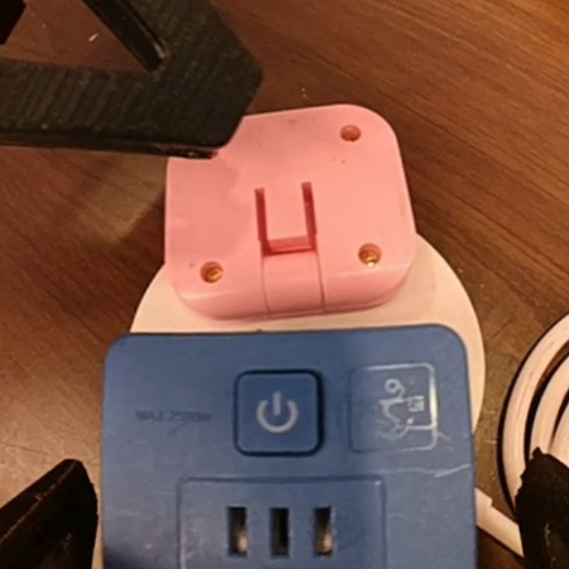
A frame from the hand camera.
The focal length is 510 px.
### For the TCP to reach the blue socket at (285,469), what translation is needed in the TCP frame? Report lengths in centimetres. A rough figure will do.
left by 0, up by 3 and back by 1

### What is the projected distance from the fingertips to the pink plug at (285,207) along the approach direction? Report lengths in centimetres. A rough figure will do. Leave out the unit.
6

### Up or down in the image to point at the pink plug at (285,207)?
up

